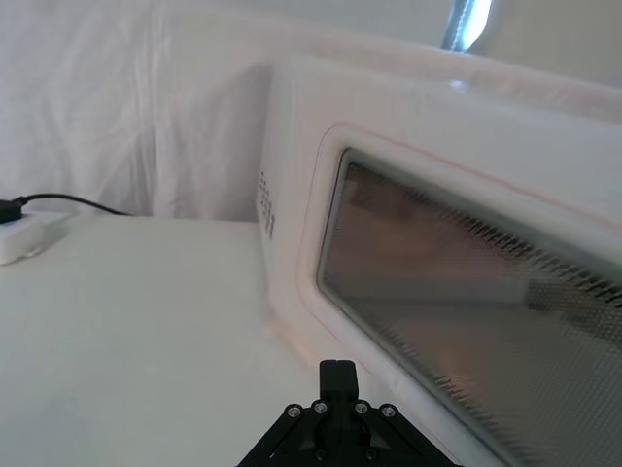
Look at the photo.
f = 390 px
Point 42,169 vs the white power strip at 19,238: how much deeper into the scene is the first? about 14.2 centimetres
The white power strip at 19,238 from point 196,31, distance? about 35.0 centimetres
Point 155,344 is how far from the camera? about 34.9 centimetres
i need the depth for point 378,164 about 27.7 centimetres
